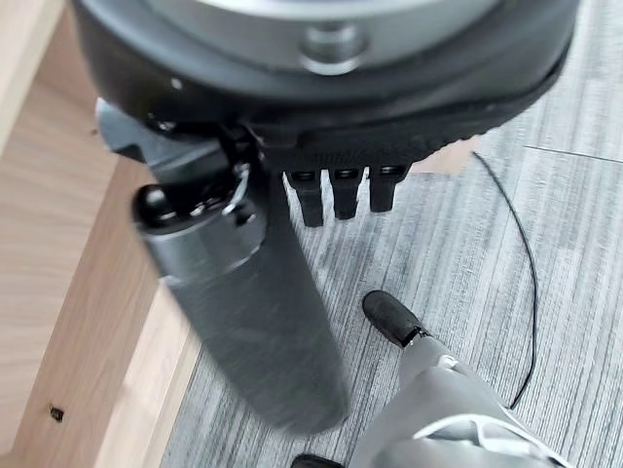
Query: For this image, determine the depth of the surface at (344, 431). [mm]
Result: 544mm
Query: For this image, determine the depth of the surface at (403, 314). [mm]
Result: 539mm
Query: For this image, determine the depth of the surface at (58, 196). [mm]
Result: 574mm
